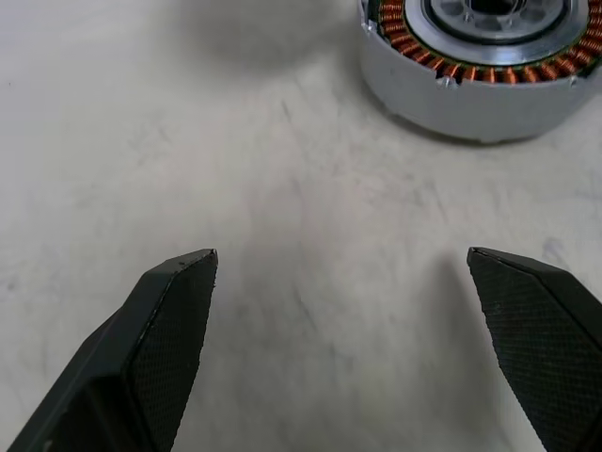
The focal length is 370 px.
**Question:** Would you say the point at x=334, y=379 or the point at x=361, y=197 is farther from the camera? Reply in plain English.
**Answer:** The point at x=361, y=197 is further away.

**Question:** Distance from camera to the point at x=531, y=241: does it exceed 5 centimetres? Return a boolean.
**Answer:** True

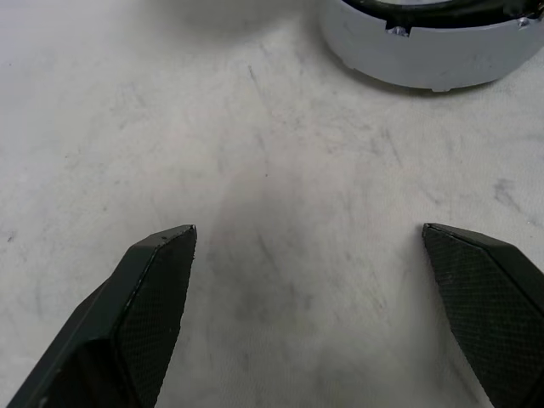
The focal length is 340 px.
**Question:** Would you say the point at x=382, y=112 or the point at x=411, y=33 is farther from the camera? Reply in plain English.
**Answer:** The point at x=382, y=112 is further away.

**Question:** Distance from camera to the point at x=394, y=226: does it exceed 20 centimetres? Return a boolean.
**Answer:** False

